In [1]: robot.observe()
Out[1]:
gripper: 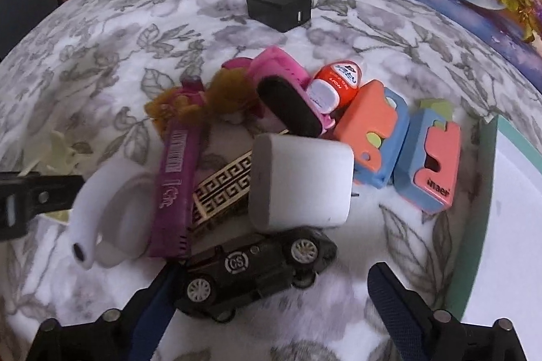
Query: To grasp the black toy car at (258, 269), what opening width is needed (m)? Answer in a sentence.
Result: I'd say 0.029m.
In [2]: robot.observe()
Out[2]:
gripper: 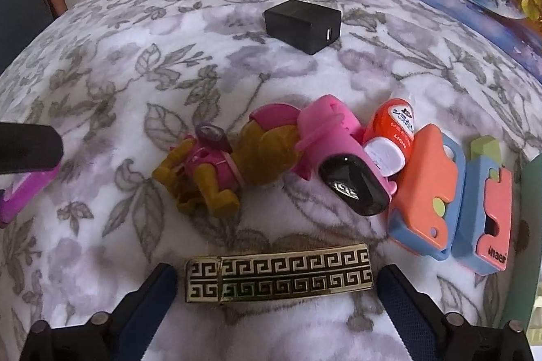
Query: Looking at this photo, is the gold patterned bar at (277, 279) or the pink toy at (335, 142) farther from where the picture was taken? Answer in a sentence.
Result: I'd go with the gold patterned bar.
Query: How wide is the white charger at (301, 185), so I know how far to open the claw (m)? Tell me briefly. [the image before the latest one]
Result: Somewhere near 0.047m.
